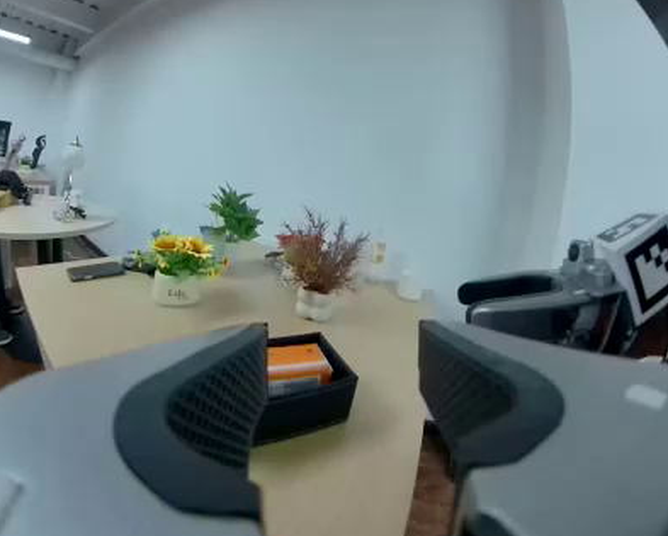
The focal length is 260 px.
What distance separates the box at pixel (320,405) from the camera?
=> 357 millimetres
Would you say the point at (451,126) lies more than 470 millimetres from where the camera is? True or false?
=> true
Can you see whether the point at (313,7) or the point at (114,116) is farther from the camera?
=> the point at (114,116)
Which one's further back, the point at (218,188) or the point at (320,308)?
=> the point at (218,188)
Could you check if the point at (407,67) is closer to the camera than 1900 millimetres? True or false?
=> true
How far away from the viewer does the point at (473,24) sit?
=> 715 millimetres
